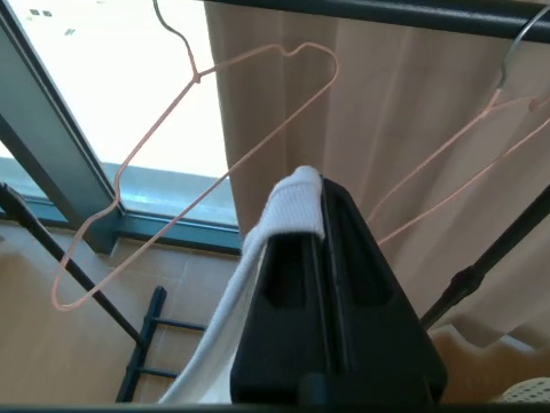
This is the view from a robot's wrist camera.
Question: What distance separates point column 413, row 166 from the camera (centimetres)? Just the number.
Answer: 65.5

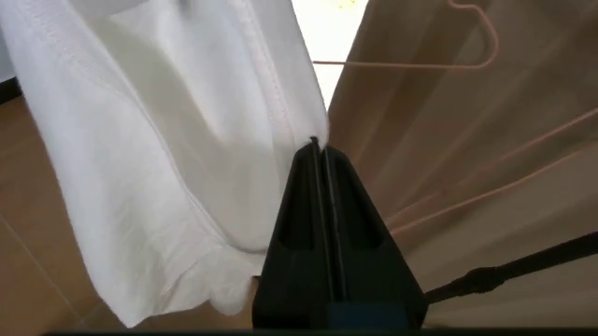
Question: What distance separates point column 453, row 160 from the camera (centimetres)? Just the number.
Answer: 62.6

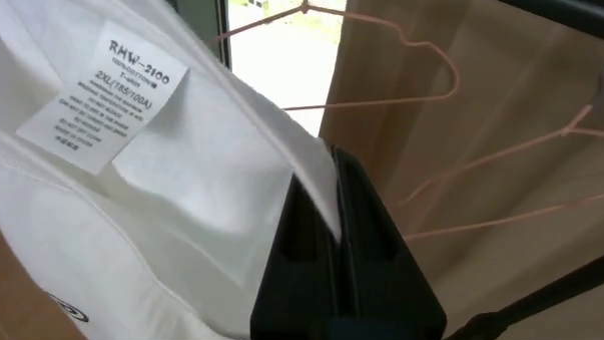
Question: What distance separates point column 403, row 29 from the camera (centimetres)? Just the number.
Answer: 49.7

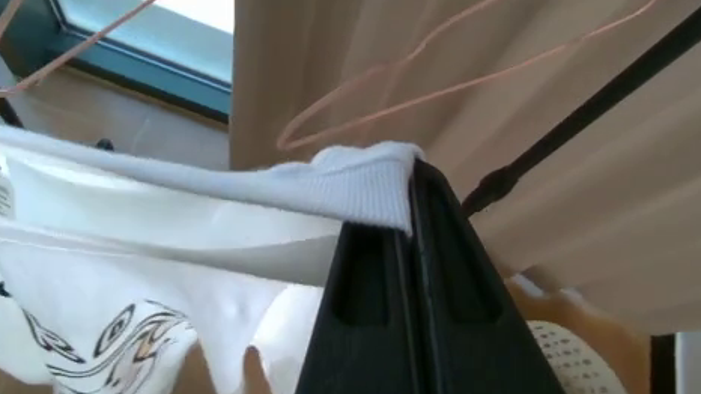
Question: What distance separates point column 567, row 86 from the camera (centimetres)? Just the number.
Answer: 73.9

